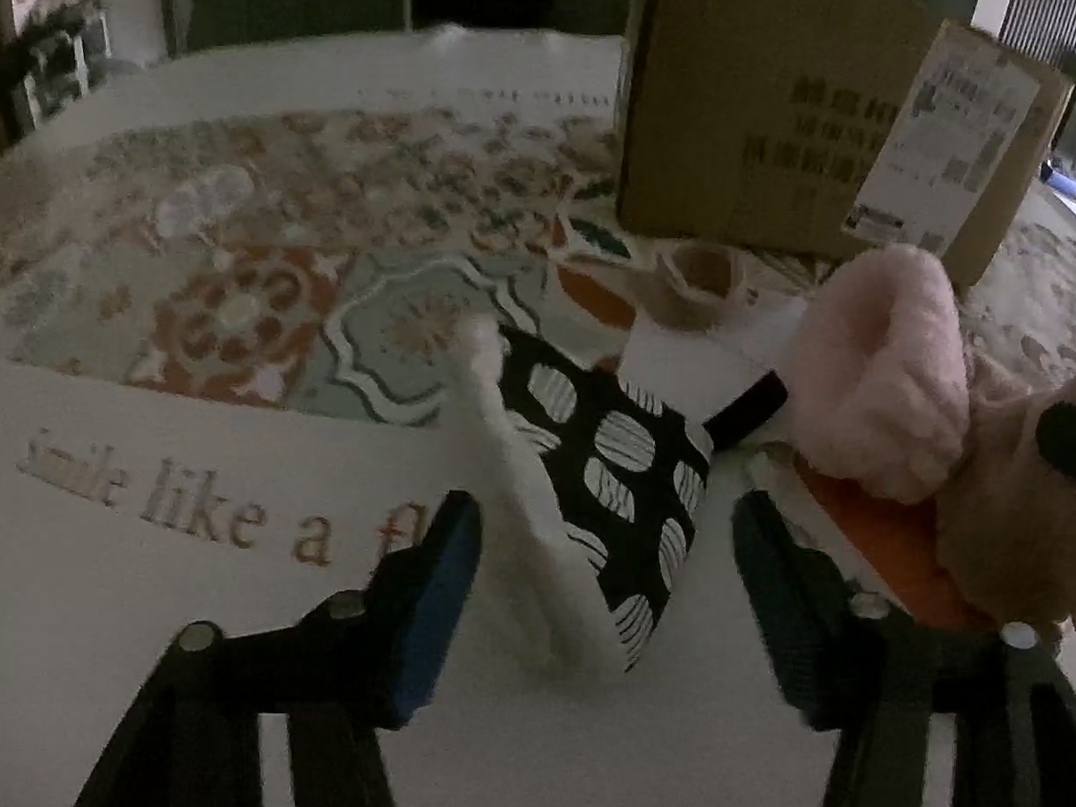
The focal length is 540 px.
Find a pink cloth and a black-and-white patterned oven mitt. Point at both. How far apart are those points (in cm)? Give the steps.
Pink cloth: pixel (875, 358), depth ≈ 14.8 cm
Black-and-white patterned oven mitt: pixel (595, 494), depth ≈ 12.4 cm
Offset across the image ≈ 8.9 cm
Depth offset = 14.8 − 12.4 = 2.4 cm
Total distance = √(offset across the image² + depth offset²) = √(8.9² + 2.4²) = 9.2 cm
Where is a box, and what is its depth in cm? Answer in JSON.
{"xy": [796, 108], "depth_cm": 21.5}
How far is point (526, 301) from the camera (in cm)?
22.7
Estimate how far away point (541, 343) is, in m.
0.16
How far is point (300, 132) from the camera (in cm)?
33.2
